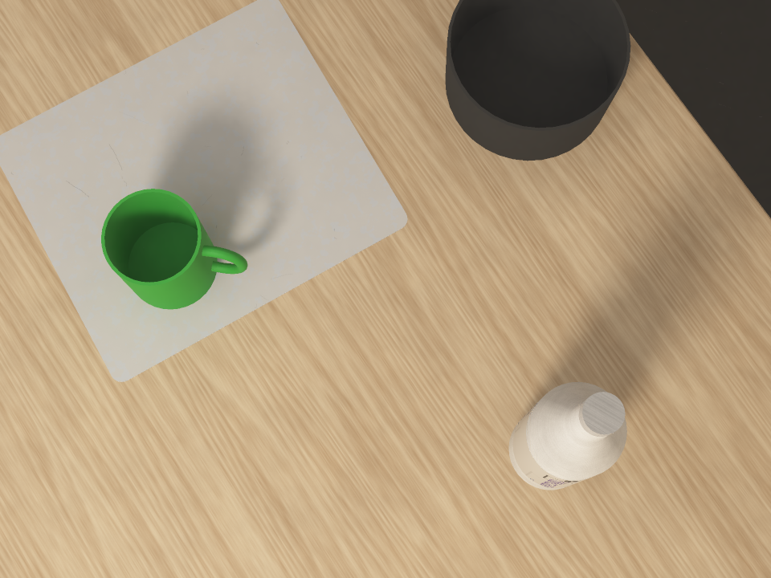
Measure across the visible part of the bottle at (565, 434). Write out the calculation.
Actual size ≈ 7.4 cm
Opposite edges: (535, 404), (603, 471)
Size in pixels = √((603 − 535)² + (471 − 404)²) = 95 px
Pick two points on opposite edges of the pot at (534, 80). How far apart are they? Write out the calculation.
Actual size ≈ 16.7 cm
Opposite edges: (445, 80), (622, 80)
Size in pixels = 622 − 445 = 177 px
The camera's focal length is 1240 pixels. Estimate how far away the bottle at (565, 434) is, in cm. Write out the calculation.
Depth = focal length × actual size ÷ size in pixels = 1240 × 7.4 ÷ 95 = 96.6 cm
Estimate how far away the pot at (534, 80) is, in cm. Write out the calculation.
Depth = focal length × actual size ÷ size in pixels = 1240 × 16.7 ÷ 177 = 117.0 cm
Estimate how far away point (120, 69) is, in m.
1.243
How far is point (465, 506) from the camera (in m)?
1.151
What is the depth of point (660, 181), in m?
1.216
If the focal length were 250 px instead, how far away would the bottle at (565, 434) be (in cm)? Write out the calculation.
Depth = focal length × actual size ÷ size in pixels = 250 × 7.4 ÷ 95 = 19.5 cm
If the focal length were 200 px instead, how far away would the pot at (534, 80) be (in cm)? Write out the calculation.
Depth = focal length × actual size ÷ size in pixels = 200 × 16.7 ÷ 177 = 18.9 cm
